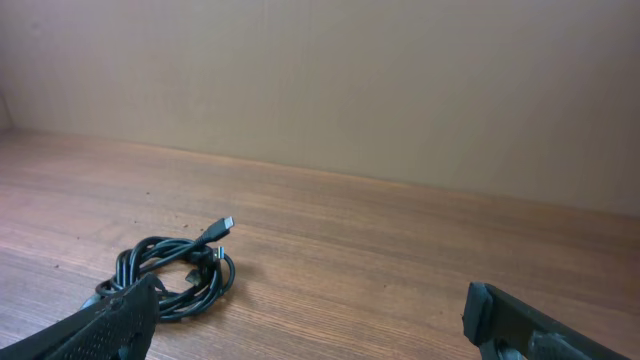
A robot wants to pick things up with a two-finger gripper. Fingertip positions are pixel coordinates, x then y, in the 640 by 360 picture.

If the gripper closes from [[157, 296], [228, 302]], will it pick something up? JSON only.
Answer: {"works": true}

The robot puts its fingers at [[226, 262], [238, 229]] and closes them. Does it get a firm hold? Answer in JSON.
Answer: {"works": false, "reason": "off_balance"}

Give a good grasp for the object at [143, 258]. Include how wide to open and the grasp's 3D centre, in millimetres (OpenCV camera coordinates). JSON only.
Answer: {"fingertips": [[103, 273], [180, 271]], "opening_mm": 84, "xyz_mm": [-196, 104, 361]}

